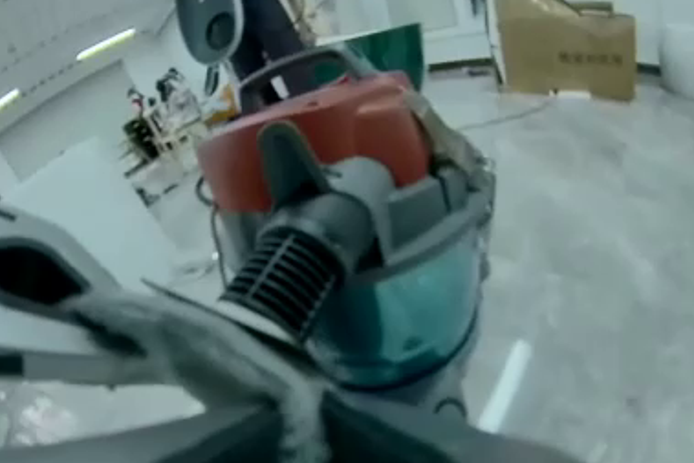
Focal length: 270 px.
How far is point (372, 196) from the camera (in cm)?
16.6
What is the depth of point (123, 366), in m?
0.11
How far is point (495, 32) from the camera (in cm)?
112.4
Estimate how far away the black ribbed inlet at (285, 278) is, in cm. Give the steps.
Real span ≈ 4.2 cm
Endpoints: (249, 258), (323, 299)
Span in pixels = √((323 - 249)² + (299 - 258)²) = 85 px
Depth = focal length × real span / span in pixels = 270 × 4.2 / 85 = 13.3 cm
